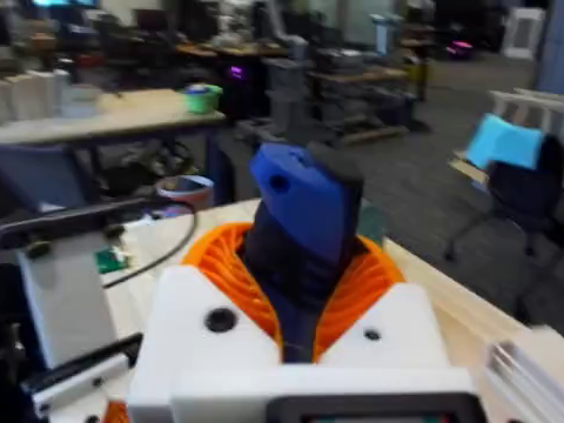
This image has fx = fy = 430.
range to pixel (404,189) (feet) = 12
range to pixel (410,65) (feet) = 19
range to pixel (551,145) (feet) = 6
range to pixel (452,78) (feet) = 22
